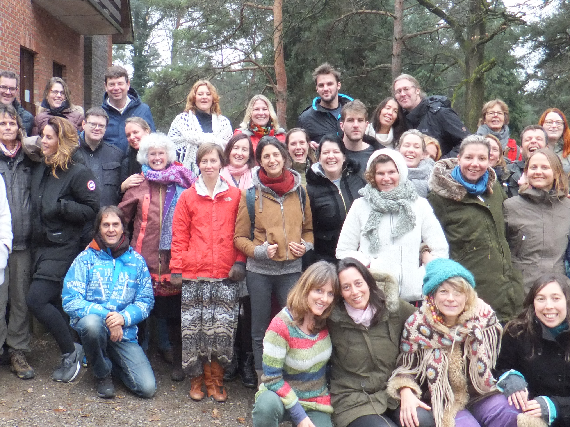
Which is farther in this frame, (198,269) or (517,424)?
(198,269)

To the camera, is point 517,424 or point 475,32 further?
point 475,32

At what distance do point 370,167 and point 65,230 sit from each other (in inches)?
96.6

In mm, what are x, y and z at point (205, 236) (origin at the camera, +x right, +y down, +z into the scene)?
(-610, 175, 4776)

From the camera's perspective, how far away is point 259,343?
4.79 meters

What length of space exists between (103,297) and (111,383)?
0.67m

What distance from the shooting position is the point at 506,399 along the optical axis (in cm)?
374

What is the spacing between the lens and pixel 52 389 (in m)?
4.75

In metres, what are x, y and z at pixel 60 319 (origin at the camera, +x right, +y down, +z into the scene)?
(-1.78, 0.84, 4.89)

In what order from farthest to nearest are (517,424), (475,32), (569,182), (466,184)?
1. (475,32)
2. (569,182)
3. (466,184)
4. (517,424)

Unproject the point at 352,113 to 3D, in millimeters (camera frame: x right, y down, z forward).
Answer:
(538, -801, 5143)

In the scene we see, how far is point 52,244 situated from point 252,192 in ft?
5.50

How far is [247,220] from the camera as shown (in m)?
4.73

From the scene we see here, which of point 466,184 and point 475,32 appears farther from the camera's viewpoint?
point 475,32

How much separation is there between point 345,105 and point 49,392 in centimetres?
326

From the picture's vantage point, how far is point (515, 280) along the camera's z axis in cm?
439

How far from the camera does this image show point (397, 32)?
16421 mm

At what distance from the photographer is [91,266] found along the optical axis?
4.77m

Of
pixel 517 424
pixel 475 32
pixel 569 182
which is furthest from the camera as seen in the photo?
pixel 475 32

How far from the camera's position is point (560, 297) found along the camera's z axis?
3.72 m

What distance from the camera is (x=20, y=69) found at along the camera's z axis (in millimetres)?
11940

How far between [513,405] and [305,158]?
2412 millimetres

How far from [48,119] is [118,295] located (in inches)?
65.0
